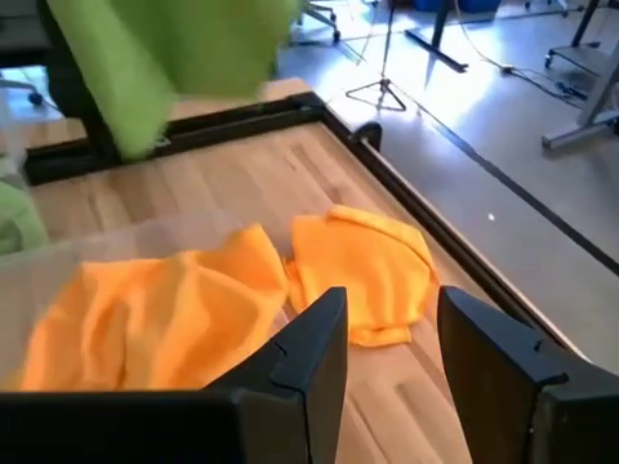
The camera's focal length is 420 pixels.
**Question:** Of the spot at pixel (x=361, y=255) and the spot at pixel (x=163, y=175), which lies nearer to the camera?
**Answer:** The nearer one is the spot at pixel (x=361, y=255).

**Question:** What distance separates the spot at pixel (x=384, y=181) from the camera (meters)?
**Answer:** Close to 0.692 m.

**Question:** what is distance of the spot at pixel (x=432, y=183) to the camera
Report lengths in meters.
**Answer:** About 2.119 m.

